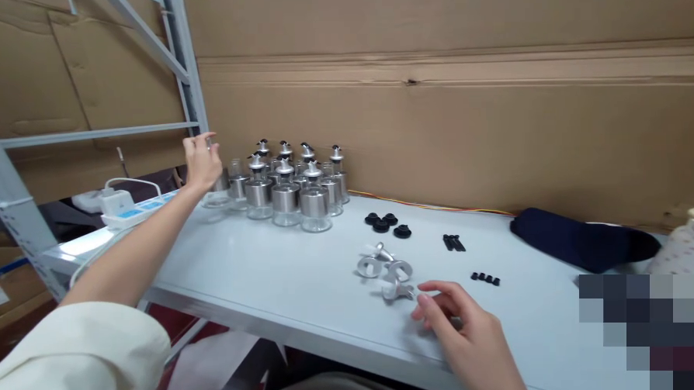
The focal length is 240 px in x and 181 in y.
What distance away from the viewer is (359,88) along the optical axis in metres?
0.48

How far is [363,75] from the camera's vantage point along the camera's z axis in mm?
466

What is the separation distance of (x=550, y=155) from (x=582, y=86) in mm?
164

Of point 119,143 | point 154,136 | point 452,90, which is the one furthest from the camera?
point 154,136

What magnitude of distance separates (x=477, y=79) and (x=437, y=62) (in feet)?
0.29

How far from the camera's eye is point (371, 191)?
625 mm

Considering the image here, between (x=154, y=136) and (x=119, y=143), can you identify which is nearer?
(x=119, y=143)

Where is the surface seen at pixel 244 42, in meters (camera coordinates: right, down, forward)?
(-0.232, -0.450, 0.473)

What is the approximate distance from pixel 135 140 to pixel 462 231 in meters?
0.75

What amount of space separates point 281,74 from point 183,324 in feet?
3.93

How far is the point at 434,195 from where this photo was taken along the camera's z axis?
585 mm

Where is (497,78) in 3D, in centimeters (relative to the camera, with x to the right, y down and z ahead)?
(28.2, -28.7, 41.8)

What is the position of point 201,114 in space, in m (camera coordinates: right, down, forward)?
(-0.388, -0.284, 0.602)

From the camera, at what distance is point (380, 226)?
19.36 inches

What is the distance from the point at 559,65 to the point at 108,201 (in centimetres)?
89.5

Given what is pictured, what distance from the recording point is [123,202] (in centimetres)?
49.8

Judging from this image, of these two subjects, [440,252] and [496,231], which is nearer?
[440,252]

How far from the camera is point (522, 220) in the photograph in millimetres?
495

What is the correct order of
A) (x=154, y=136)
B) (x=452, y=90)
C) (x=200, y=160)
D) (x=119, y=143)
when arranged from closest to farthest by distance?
1. (x=200, y=160)
2. (x=452, y=90)
3. (x=119, y=143)
4. (x=154, y=136)

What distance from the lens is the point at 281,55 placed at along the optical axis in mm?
475

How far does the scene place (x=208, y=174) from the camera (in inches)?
15.96

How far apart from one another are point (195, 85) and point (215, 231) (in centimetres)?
47.4

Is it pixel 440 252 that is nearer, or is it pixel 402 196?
pixel 440 252
